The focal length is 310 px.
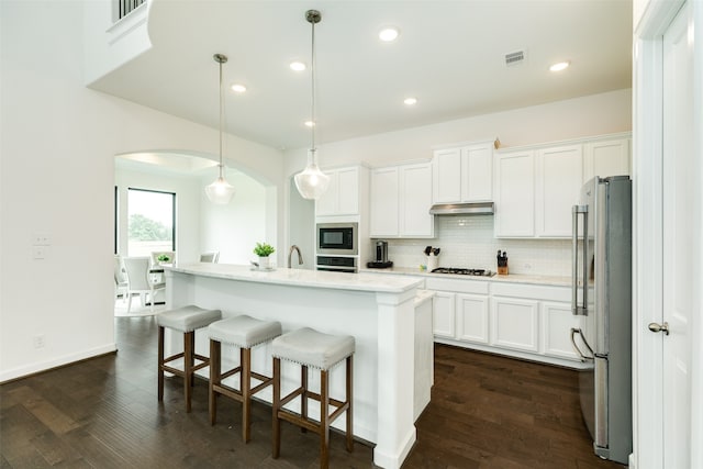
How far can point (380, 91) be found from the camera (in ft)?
11.4

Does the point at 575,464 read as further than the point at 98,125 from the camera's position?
No

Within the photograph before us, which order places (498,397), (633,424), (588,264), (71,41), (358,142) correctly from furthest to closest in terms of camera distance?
(358,142) → (71,41) → (498,397) → (588,264) → (633,424)

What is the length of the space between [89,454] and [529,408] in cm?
309

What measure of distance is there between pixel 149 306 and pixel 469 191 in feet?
19.2

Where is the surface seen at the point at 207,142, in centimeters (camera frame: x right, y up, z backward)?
(-212, 135, -460)

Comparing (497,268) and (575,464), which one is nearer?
(575,464)

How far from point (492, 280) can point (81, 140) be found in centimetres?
477

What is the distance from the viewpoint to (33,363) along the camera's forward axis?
309cm

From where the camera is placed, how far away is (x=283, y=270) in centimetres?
270

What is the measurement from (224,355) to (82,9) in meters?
4.11

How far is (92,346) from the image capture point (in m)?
3.50

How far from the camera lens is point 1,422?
228 centimetres

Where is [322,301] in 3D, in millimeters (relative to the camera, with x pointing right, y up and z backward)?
(-212, -488, -2287)

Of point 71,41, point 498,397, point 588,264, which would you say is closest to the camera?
point 588,264

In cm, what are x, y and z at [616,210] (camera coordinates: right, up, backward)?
(159, 14, -188)

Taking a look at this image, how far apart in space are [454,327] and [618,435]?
189 cm

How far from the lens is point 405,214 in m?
4.44

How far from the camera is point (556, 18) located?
228 cm

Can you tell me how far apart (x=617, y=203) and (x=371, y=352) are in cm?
176

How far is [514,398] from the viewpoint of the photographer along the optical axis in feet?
8.66

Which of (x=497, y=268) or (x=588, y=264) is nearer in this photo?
(x=588, y=264)

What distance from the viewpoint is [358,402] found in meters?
2.14
